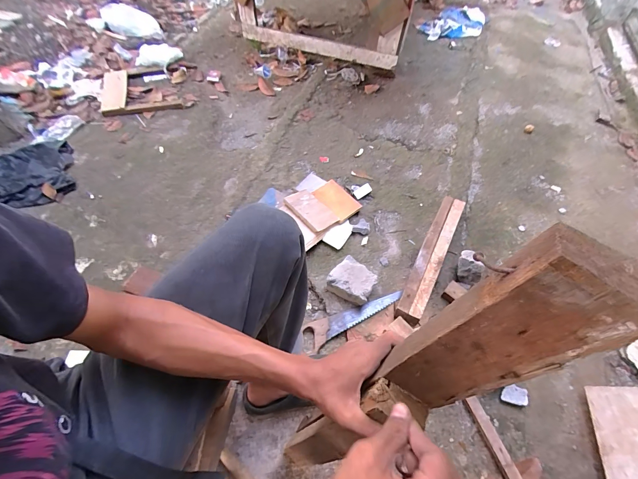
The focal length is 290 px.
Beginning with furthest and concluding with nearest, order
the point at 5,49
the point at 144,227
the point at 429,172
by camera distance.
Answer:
1. the point at 5,49
2. the point at 429,172
3. the point at 144,227

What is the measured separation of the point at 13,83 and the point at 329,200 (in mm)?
1604

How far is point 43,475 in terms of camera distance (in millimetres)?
254

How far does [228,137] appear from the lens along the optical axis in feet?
4.353

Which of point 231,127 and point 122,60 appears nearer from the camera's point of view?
point 231,127

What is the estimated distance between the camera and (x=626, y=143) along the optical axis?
140.8 centimetres

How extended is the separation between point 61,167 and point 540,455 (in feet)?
5.915

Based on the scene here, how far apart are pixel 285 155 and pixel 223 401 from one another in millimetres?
951

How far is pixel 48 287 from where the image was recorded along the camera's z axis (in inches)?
10.21

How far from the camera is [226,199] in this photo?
1.113 meters

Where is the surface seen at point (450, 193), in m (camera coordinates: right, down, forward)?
(0.526, -0.183, 1.171)

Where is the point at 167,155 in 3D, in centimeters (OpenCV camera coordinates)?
(-62.4, -34.6, 119.8)

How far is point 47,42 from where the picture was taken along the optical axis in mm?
1528

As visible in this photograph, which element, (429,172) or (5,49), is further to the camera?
(5,49)

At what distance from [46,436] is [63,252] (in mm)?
167

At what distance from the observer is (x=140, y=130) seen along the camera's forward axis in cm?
129.6

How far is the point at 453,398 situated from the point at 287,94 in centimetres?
159.3

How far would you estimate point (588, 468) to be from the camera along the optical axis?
688mm

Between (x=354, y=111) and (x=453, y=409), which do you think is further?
(x=354, y=111)

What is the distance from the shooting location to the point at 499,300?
0.582 ft

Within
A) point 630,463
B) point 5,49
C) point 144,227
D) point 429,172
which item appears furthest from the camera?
point 5,49

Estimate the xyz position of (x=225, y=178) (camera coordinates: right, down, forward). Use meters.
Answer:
(-0.375, -0.245, 1.174)

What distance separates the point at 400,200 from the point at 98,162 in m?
1.227
